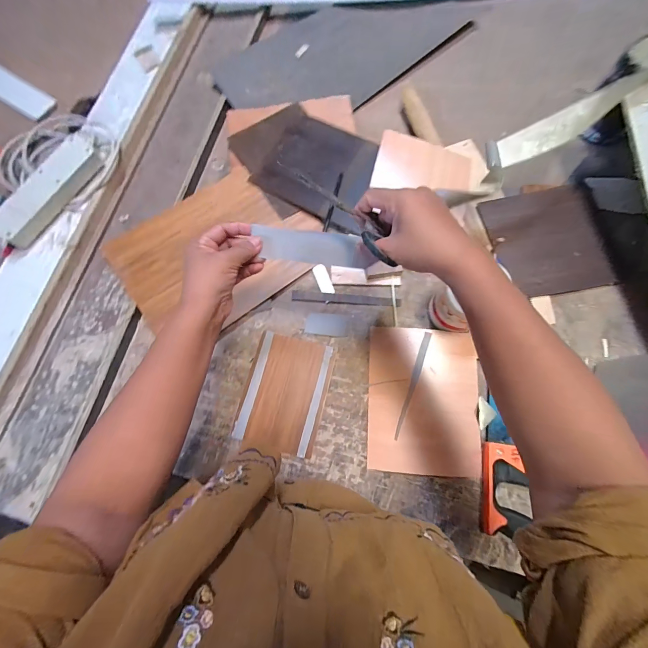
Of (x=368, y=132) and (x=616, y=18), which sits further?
(x=616, y=18)

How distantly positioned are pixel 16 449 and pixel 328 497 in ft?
1.65

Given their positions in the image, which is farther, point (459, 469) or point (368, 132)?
point (368, 132)

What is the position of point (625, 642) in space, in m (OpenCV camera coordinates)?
(0.153, 0.161, 0.158)

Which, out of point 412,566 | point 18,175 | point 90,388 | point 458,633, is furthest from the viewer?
point 18,175

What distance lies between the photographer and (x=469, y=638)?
184 millimetres

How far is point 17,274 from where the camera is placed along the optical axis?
22.92 inches

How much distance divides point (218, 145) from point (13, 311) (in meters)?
0.49

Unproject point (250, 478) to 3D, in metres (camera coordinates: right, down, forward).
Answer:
(-0.059, 0.123, 0.250)

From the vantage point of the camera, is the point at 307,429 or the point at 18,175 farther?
the point at 18,175

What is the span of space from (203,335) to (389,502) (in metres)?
0.36

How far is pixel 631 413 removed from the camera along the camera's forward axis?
39.3 centimetres

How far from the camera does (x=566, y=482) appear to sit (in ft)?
0.76

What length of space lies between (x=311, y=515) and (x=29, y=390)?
0.53 meters

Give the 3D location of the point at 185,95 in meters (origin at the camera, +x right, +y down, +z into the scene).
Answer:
(-0.296, -0.487, 0.665)

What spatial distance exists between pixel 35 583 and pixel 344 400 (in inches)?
14.98

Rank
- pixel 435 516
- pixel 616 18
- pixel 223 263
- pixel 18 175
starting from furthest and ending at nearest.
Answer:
1. pixel 616 18
2. pixel 18 175
3. pixel 435 516
4. pixel 223 263

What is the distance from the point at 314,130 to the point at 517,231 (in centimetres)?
43.1

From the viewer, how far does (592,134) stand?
59.8cm

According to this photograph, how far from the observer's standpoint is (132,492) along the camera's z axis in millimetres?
271

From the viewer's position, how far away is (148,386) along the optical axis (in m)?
0.29

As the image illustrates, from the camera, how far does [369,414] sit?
0.50 metres

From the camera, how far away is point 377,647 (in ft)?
0.58
